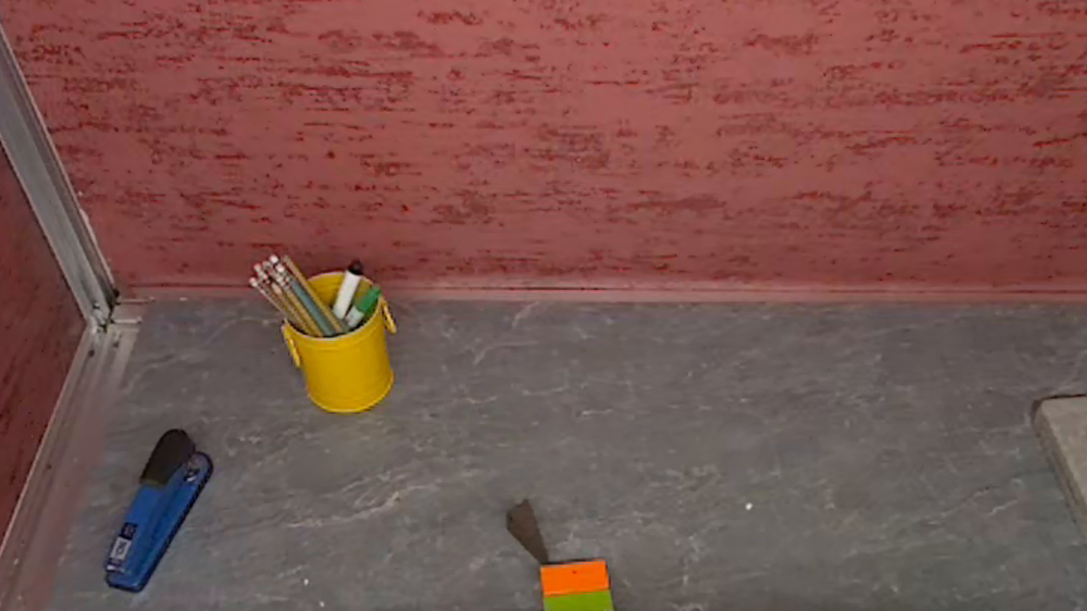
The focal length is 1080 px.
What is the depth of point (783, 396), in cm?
115.2
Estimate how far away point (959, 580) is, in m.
1.01
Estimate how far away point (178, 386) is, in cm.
115.2
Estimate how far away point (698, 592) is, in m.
1.00
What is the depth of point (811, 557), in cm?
102.7
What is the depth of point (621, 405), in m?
1.14
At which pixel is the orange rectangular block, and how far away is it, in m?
(569, 575), 0.977 m
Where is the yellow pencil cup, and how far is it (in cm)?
(347, 372), 110.9 cm
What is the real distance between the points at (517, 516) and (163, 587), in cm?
33.2
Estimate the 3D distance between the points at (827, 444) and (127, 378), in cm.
74.5
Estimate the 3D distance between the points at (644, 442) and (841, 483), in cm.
20.1
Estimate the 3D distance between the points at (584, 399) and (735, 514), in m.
0.21
